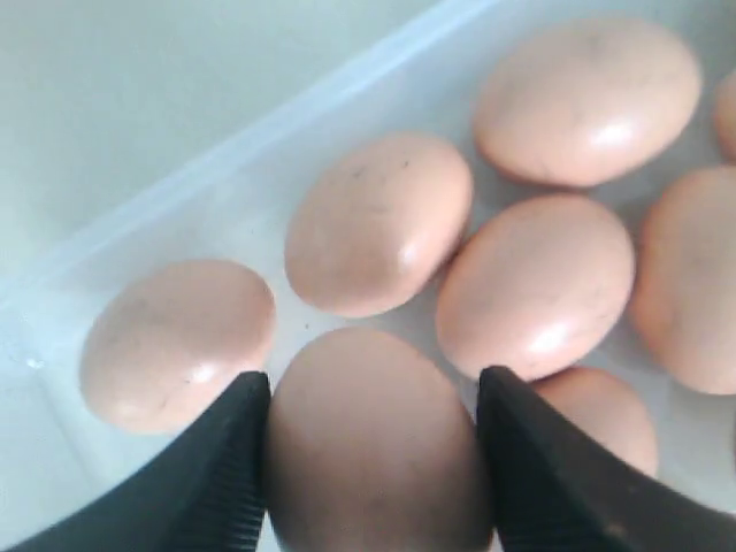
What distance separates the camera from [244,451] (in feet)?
0.31

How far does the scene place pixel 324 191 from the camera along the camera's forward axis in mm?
145

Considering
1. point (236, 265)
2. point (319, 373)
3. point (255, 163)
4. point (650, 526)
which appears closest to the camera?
point (650, 526)

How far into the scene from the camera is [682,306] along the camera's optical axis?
5.48 inches

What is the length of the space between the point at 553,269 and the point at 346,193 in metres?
0.05

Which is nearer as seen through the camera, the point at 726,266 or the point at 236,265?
the point at 726,266

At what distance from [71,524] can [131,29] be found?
0.17 m

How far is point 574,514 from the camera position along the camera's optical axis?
0.07 metres

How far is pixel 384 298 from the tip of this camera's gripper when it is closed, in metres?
0.03

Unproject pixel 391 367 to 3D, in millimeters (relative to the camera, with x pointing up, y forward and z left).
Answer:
(-21, 103, -5)

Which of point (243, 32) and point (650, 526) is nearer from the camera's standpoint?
point (650, 526)

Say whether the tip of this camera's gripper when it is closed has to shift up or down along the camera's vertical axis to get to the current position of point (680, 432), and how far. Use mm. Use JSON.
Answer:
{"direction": "down", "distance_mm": 22}

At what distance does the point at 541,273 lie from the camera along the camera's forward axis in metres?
0.14

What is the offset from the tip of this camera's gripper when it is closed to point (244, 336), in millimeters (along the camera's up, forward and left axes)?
(12, 30, 34)

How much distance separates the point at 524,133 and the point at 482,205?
39 millimetres

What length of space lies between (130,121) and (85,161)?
0.02m

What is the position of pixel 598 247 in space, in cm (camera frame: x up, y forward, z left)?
(0.1, 13.8, -5.6)

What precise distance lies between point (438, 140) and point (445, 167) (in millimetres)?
11

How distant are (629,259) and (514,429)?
71 millimetres

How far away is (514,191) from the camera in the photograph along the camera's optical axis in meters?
0.18

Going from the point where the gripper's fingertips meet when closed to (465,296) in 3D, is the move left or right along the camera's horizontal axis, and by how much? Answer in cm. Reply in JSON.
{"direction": "right", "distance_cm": 2.4}

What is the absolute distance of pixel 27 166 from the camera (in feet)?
0.64

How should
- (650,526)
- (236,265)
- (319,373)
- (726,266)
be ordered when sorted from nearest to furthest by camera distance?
(650,526) → (319,373) → (726,266) → (236,265)

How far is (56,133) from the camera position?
0.19 metres

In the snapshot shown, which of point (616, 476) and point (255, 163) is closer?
point (616, 476)

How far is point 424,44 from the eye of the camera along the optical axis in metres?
0.18

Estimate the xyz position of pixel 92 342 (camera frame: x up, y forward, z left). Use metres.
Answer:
(-0.023, 0.150, 0.072)
